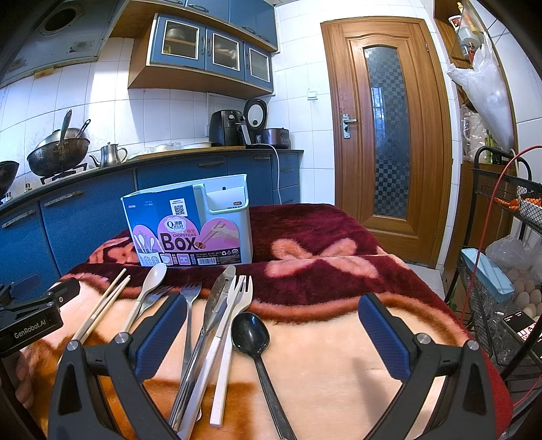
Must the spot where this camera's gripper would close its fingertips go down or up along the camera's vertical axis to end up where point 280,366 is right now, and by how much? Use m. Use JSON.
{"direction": "down", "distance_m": 0.058}

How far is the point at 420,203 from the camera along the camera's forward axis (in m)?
1.15

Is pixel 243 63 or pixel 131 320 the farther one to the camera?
pixel 243 63

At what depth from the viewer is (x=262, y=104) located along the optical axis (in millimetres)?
1457

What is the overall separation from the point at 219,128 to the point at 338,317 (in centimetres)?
130.7

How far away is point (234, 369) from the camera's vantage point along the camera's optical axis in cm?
12.5

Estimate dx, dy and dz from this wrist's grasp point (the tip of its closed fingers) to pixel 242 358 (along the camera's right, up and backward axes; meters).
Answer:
(-0.023, -0.056, -0.007)

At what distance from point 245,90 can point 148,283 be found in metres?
1.63

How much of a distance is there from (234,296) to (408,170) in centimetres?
143.2

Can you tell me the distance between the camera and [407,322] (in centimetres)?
14.7

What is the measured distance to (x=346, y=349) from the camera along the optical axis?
0.14 metres

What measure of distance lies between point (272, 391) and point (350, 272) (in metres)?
0.17

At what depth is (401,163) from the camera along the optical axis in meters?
1.15

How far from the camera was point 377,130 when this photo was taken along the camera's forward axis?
1.15m

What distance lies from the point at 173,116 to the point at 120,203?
0.88 meters

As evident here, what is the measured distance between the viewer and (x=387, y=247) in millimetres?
1372

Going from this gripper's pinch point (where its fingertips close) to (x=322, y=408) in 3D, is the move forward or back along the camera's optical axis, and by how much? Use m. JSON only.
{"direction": "back", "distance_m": 0.039}

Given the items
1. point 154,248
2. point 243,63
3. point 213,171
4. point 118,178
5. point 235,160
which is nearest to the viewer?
point 154,248

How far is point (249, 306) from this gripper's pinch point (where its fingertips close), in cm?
7.7

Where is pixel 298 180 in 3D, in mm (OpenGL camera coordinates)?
(213, 430, -1597)

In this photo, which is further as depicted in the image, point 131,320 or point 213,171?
point 213,171

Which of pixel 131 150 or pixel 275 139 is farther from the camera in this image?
pixel 275 139

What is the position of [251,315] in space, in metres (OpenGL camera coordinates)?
(-0.017, -0.068, -0.164)

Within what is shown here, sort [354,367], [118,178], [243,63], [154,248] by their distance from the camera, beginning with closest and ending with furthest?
[354,367]
[154,248]
[118,178]
[243,63]

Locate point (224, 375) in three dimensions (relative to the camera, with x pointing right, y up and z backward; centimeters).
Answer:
(-3.2, -9.6, -11.6)

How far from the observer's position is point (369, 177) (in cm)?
130.0

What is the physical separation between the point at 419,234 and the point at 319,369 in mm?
1488
